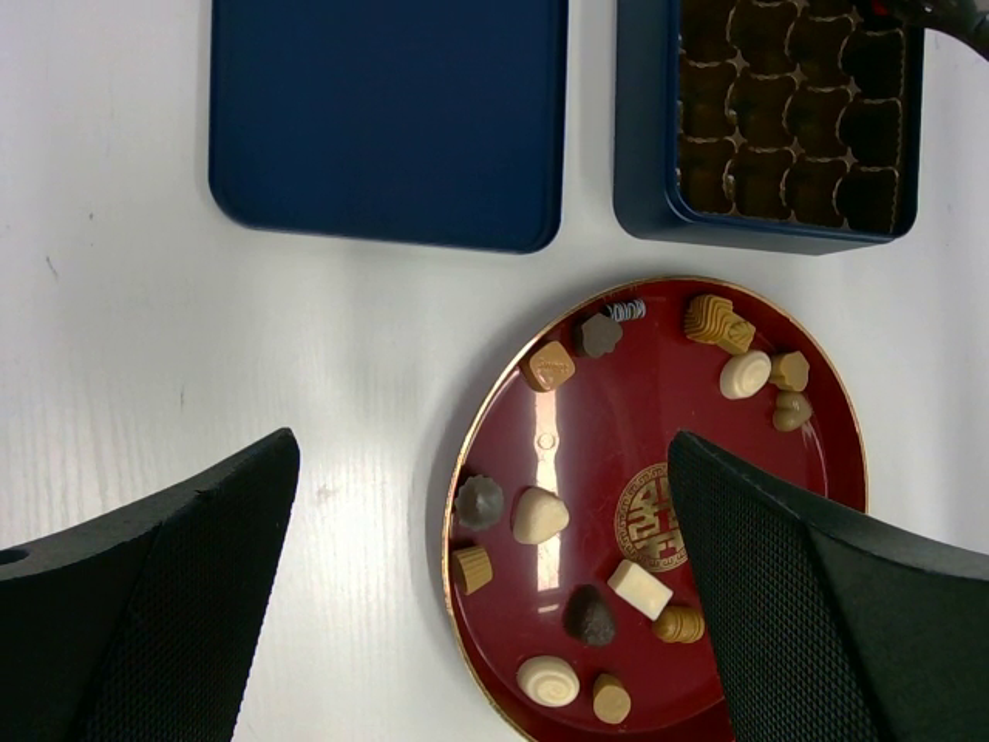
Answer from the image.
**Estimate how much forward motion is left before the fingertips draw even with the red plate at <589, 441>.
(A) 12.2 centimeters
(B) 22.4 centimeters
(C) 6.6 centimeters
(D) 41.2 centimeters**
A

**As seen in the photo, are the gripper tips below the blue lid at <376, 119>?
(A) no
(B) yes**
B

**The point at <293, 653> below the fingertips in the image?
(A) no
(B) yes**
B

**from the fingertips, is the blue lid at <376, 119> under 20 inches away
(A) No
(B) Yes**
B

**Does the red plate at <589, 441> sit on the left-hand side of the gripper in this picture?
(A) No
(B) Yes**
A

